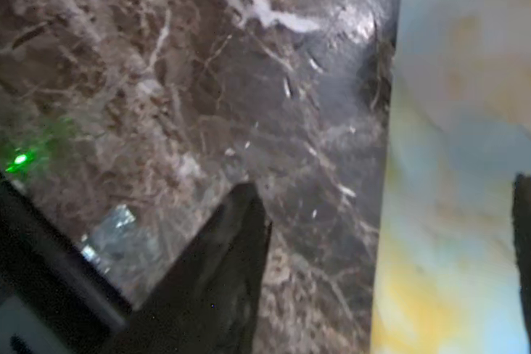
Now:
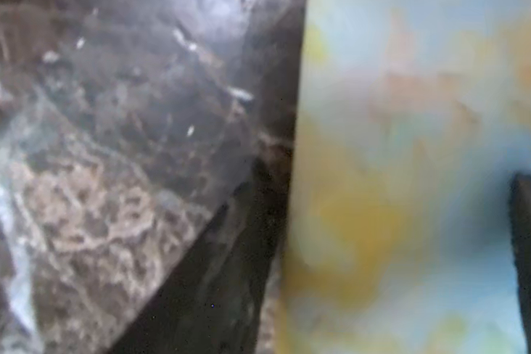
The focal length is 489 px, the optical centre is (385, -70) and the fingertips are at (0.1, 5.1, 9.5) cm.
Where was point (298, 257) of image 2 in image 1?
[381, 326]
